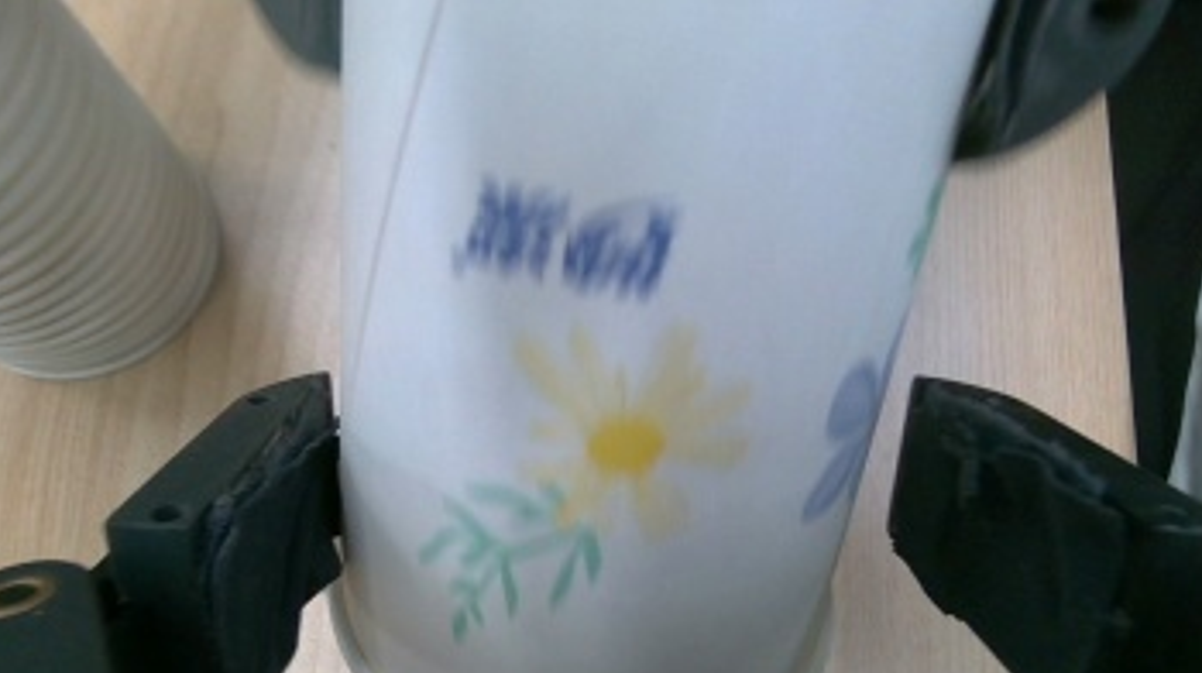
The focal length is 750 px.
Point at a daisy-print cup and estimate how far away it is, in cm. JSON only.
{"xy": [647, 169], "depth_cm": 5.3}
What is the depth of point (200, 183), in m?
0.198
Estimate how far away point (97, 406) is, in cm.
18.9
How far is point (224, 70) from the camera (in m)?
0.215
